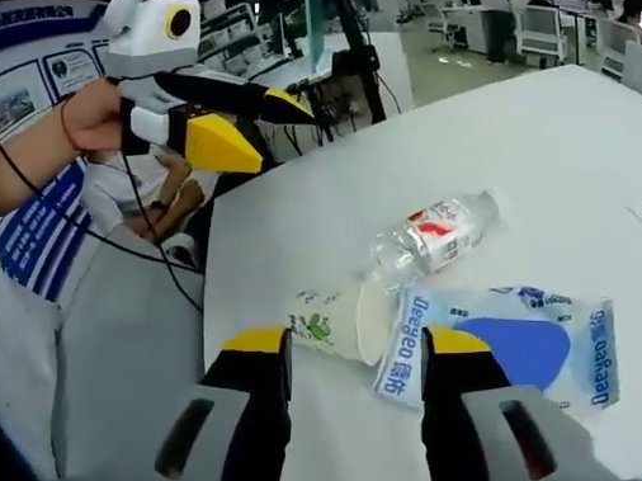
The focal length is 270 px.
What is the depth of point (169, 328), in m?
0.26
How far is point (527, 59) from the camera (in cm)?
228.6
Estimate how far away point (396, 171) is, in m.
0.40
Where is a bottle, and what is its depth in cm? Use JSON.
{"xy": [435, 235], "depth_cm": 22.9}
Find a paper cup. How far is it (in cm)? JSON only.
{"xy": [345, 319], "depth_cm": 18.2}
